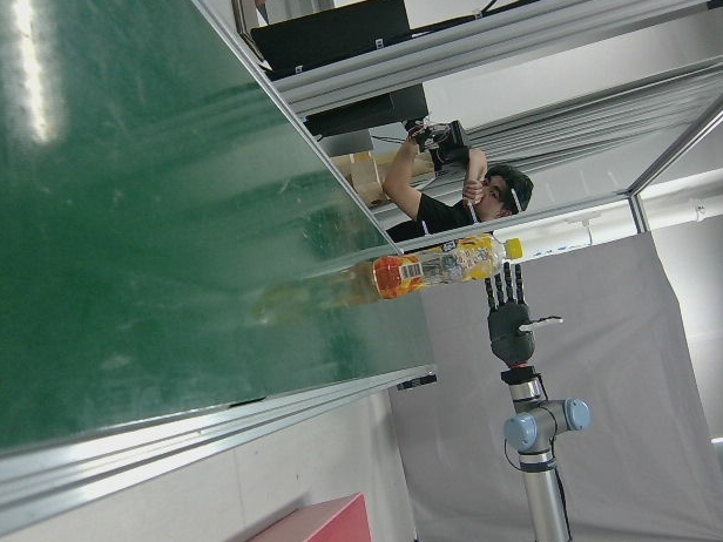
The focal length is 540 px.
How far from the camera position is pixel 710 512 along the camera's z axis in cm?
154.2

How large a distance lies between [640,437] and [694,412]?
0.167 meters

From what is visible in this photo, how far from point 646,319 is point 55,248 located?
1.761 m

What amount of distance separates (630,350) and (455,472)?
65.1cm

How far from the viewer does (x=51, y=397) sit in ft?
0.505

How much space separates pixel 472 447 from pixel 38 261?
66.54 inches

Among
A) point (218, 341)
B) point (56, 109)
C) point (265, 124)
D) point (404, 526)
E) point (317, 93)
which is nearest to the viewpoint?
point (56, 109)

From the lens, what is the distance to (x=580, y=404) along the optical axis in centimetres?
128.6

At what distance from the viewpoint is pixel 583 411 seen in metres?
1.285

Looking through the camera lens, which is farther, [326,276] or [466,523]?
[466,523]

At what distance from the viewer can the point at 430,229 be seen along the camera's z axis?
1961mm

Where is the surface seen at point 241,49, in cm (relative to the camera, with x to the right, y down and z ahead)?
(-8.7, -16.1, 39.1)

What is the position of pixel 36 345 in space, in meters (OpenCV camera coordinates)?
(-0.091, 0.021, 0.152)

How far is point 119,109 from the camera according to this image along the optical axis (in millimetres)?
215

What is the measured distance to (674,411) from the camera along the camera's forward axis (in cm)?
159.0

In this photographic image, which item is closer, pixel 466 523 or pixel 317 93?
pixel 317 93

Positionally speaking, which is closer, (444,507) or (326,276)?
(326,276)

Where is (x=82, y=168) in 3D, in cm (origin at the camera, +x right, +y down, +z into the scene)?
(-9.6, -3.5, 18.6)

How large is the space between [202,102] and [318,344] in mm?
207

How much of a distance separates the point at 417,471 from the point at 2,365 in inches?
67.83

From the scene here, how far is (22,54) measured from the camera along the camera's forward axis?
170mm

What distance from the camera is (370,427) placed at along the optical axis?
1.431 metres

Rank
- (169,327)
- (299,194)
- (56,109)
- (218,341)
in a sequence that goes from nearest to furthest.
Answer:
1. (56,109)
2. (169,327)
3. (218,341)
4. (299,194)
